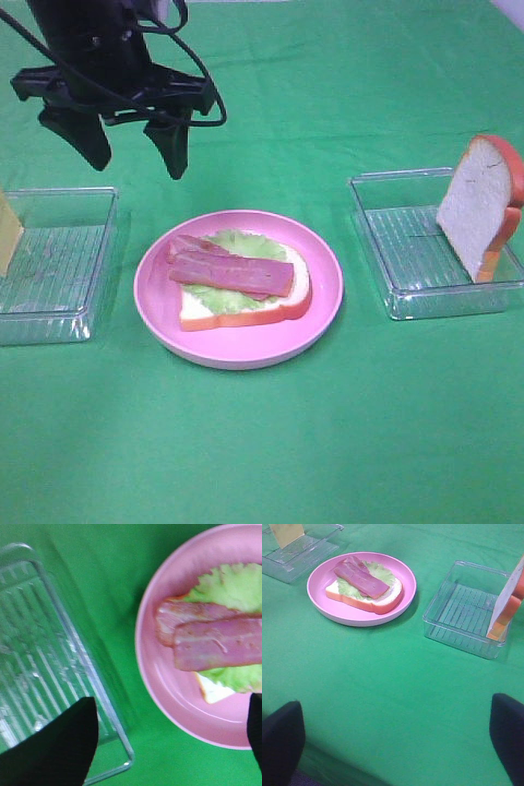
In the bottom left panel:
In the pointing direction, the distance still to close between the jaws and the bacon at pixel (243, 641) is 0.125 meters.
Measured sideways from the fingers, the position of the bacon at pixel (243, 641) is 0.067 meters to the right.
